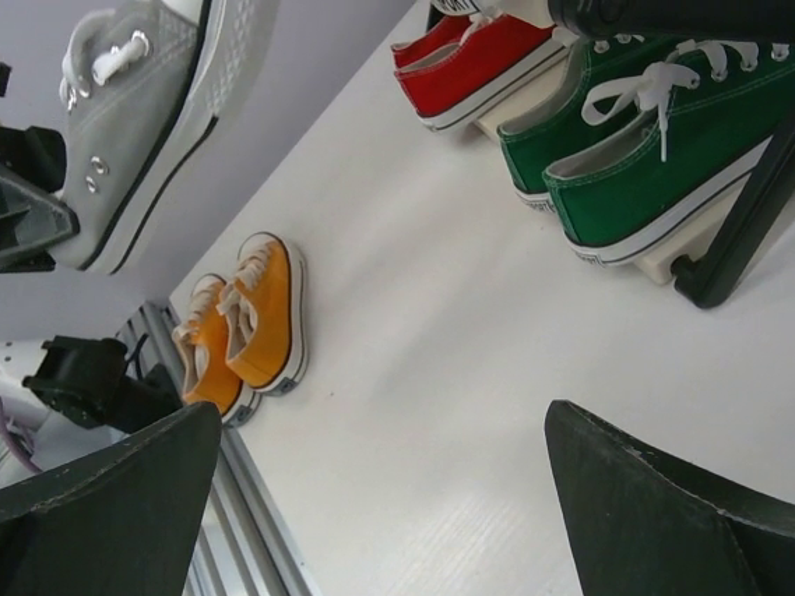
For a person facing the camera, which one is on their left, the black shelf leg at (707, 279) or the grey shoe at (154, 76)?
The black shelf leg
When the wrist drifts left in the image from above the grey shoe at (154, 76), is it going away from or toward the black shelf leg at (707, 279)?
Away from
